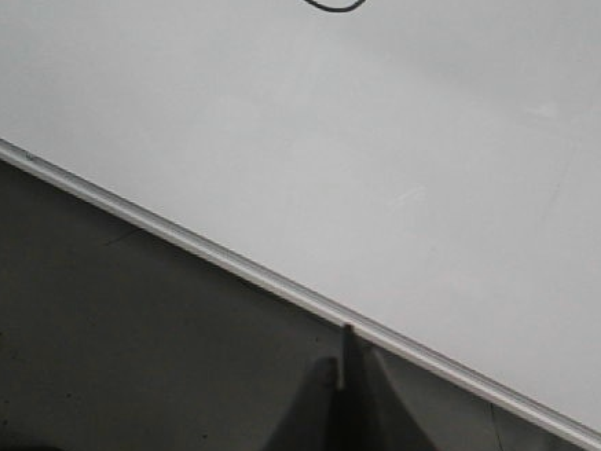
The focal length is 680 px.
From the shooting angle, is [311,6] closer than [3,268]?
Yes

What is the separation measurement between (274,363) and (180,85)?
30.81 inches

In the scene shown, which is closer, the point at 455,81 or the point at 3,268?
the point at 455,81

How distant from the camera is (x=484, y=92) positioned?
0.37 metres

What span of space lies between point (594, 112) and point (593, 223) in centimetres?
6.6

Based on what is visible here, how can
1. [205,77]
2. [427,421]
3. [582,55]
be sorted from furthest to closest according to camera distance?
1. [427,421]
2. [205,77]
3. [582,55]

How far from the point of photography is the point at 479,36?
354mm

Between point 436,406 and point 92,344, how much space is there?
590 millimetres

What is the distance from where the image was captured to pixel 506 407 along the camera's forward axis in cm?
45.6

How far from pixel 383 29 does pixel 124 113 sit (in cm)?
19.7

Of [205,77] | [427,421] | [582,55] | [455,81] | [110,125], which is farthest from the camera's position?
[427,421]

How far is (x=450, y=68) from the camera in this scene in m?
0.37

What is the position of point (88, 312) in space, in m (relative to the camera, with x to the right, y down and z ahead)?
(-0.365, 0.151, 1.197)

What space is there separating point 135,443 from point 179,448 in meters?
0.07

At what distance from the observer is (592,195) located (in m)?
0.37

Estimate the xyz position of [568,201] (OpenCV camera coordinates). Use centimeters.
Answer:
(15.1, -1.4, 37.6)

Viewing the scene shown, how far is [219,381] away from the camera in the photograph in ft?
3.76

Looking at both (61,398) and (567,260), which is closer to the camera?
(567,260)

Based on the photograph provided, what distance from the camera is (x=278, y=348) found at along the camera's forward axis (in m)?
1.17

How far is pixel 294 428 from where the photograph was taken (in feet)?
0.29

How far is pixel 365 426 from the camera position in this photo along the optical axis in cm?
8.8

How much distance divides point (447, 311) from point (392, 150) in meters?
0.12

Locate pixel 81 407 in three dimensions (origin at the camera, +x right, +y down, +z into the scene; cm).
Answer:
(-35.6, 29.7, 113.4)
